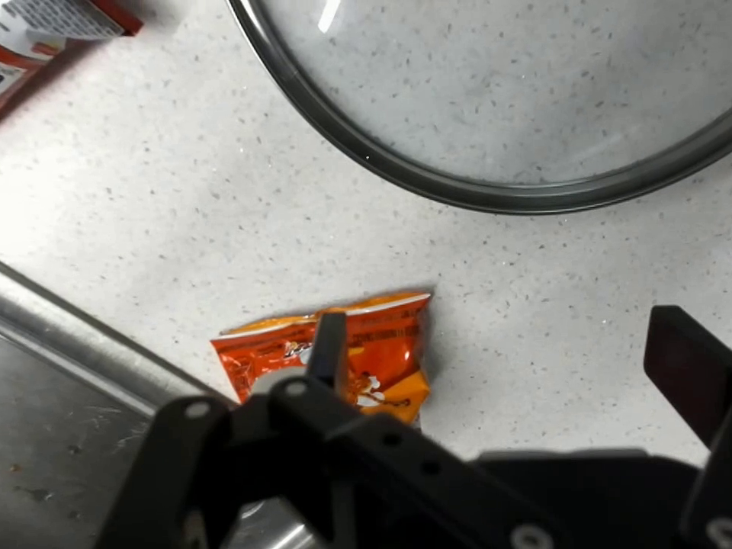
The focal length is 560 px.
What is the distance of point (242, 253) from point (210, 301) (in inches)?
1.46

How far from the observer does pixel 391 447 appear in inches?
3.51

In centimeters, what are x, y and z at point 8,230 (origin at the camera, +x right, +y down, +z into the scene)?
(-18.3, -2.3, 29.6)

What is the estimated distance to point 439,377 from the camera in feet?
1.079

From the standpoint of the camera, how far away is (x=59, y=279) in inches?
12.15

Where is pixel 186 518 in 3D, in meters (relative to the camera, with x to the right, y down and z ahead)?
(-0.026, 0.036, 0.083)

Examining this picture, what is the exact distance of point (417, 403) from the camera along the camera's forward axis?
28.4 cm

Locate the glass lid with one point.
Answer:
(545, 98)

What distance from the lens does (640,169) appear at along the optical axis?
260mm

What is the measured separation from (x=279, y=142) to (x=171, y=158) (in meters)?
0.053

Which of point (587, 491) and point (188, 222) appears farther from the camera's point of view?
point (188, 222)

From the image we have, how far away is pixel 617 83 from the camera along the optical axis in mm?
244

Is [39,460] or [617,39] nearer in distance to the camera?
[617,39]

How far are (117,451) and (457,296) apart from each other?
41.6 cm

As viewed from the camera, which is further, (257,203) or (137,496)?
(257,203)

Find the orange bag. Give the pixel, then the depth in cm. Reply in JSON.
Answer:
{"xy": [388, 343], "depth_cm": 28.4}

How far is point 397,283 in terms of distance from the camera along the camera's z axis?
0.299 m

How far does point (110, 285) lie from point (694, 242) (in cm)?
31.0

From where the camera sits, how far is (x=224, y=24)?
0.792 ft
